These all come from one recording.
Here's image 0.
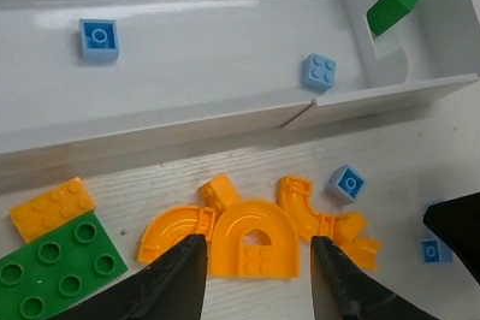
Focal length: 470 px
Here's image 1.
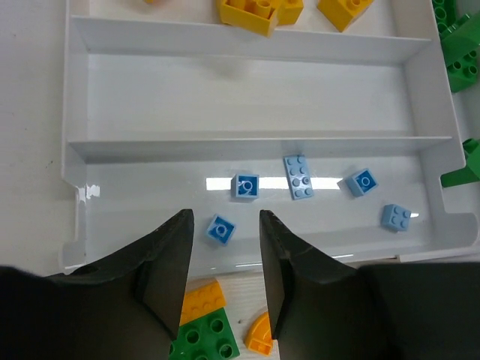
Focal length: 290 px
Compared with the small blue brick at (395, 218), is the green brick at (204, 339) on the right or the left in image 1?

left

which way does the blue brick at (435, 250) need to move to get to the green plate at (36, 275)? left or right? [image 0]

left

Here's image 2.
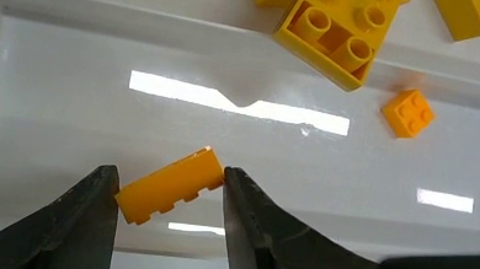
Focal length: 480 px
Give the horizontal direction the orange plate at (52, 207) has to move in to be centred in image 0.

right

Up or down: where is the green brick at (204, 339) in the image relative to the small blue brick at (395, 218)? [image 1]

down

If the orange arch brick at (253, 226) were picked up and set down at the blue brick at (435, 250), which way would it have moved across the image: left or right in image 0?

right

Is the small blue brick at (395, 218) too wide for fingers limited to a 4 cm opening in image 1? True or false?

false

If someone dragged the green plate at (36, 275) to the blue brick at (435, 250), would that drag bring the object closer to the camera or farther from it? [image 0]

farther

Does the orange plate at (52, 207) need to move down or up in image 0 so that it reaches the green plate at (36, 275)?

down

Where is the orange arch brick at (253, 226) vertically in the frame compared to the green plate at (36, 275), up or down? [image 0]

up

